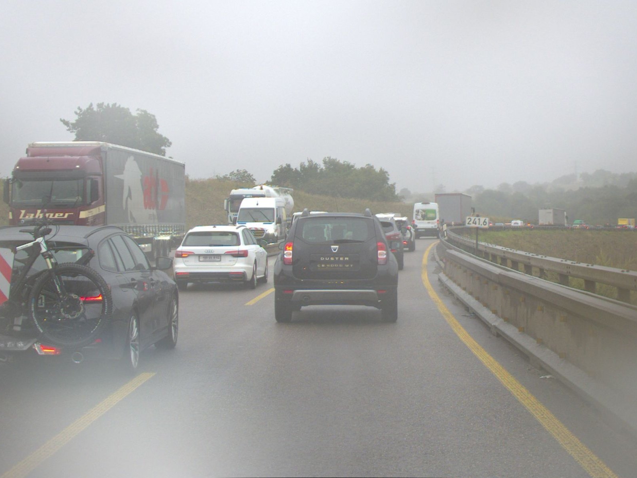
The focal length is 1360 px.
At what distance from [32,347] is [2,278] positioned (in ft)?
1.97

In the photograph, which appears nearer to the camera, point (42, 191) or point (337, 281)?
point (42, 191)

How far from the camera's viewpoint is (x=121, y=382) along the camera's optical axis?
11.2 meters

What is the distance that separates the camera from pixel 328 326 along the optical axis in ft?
62.6

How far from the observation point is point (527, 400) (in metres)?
11.4

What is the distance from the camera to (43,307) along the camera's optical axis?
11458mm

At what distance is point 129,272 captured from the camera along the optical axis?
11106mm

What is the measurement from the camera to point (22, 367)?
11.0 m

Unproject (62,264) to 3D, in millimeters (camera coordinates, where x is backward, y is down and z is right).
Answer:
(-11133, 205, -2086)

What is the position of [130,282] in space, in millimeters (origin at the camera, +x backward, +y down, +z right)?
(-11277, 355, -1551)

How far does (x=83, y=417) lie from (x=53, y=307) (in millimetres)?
921

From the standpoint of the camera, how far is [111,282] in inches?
443

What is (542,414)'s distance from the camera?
10.4 m

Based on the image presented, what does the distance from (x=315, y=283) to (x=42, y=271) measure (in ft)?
27.3

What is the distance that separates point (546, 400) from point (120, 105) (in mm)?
4246

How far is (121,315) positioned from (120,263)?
1.42 ft

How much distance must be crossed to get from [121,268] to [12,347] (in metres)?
1.09

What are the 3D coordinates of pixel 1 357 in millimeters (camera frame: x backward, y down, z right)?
(-11014, 951, -2556)

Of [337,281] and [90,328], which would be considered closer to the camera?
[90,328]

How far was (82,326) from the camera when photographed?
11328 mm
